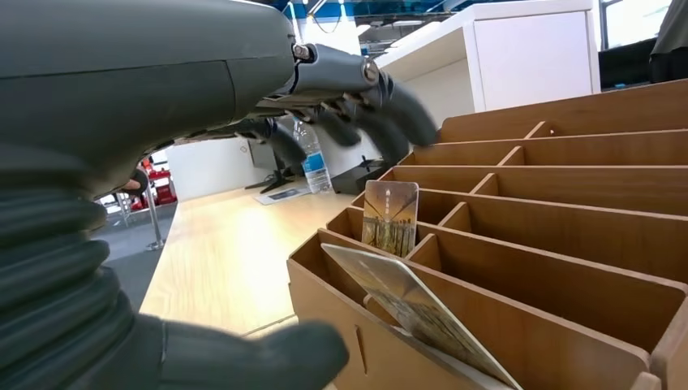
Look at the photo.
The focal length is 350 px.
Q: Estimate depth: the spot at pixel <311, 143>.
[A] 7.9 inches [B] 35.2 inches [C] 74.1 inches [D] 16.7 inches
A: [B] 35.2 inches
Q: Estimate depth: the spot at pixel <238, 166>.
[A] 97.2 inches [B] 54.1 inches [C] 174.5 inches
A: [B] 54.1 inches
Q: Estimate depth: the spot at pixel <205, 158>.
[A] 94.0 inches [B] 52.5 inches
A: [B] 52.5 inches
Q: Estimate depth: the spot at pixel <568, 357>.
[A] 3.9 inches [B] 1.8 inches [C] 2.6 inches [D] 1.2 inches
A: [A] 3.9 inches
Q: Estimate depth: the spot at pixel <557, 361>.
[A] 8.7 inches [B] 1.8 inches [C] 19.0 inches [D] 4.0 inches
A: [D] 4.0 inches
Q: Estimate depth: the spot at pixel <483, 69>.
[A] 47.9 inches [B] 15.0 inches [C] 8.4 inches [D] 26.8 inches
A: [B] 15.0 inches
